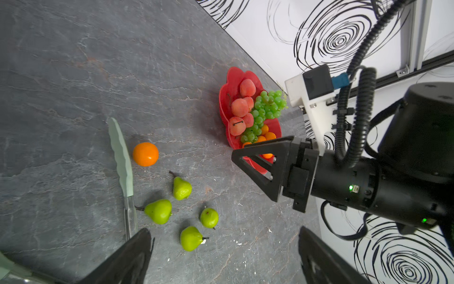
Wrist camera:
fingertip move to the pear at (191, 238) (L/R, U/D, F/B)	5.0 centimeters to the left, 13.6 centimeters down, 8.9 centimeters forward.
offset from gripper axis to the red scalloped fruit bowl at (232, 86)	1.9 centimeters to the right, 2.7 centimeters up.
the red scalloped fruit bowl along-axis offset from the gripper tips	35.7 centimeters.
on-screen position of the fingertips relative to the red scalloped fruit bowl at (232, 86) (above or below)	Below.
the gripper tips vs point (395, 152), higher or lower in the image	Lower.
